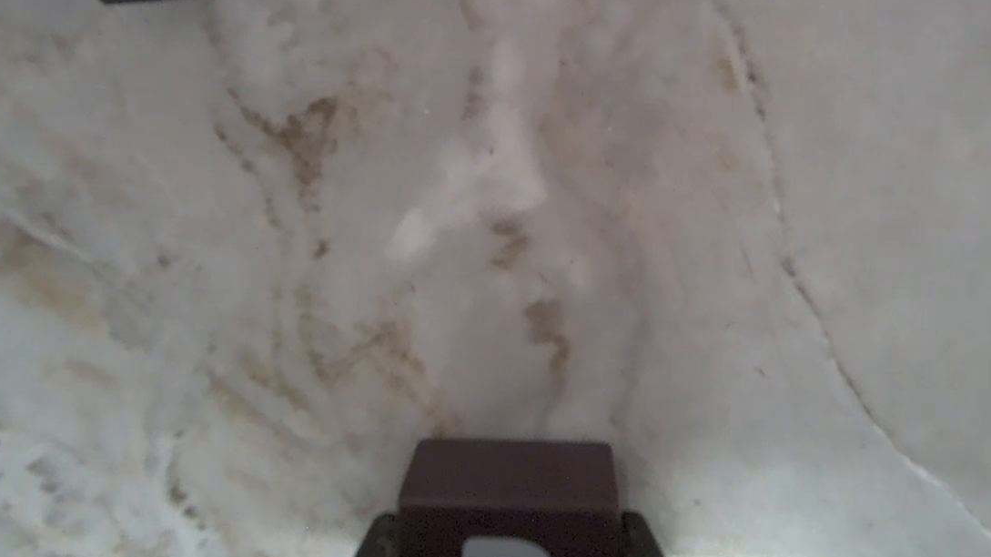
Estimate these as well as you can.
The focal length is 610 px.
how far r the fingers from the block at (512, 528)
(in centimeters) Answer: 1.7 cm
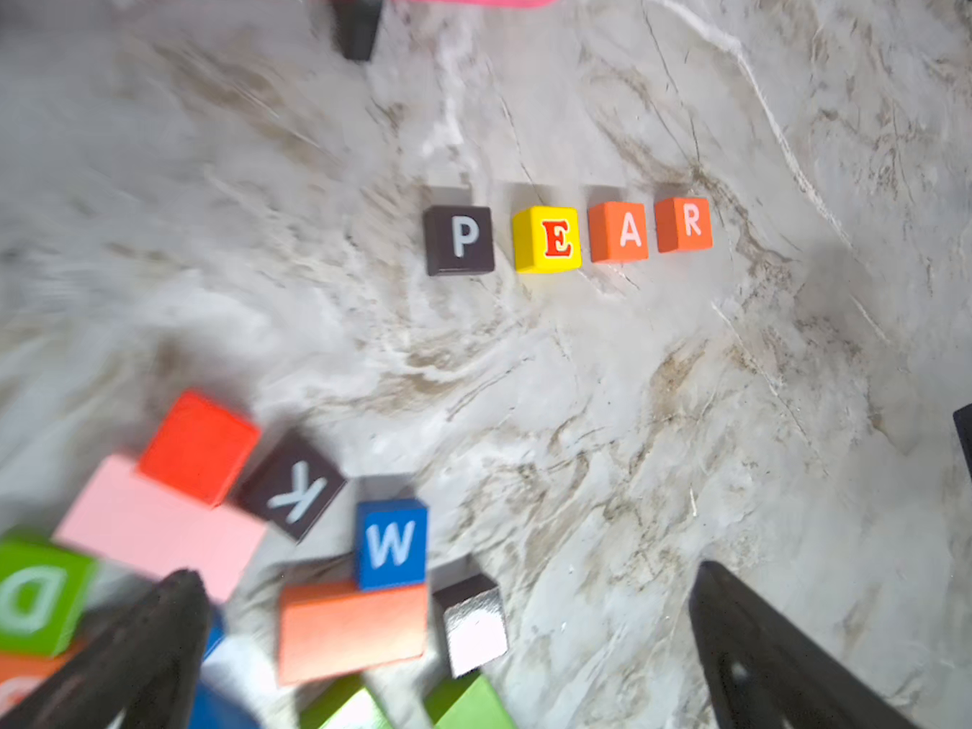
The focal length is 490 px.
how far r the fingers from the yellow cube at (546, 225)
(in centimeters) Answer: 17.9 cm
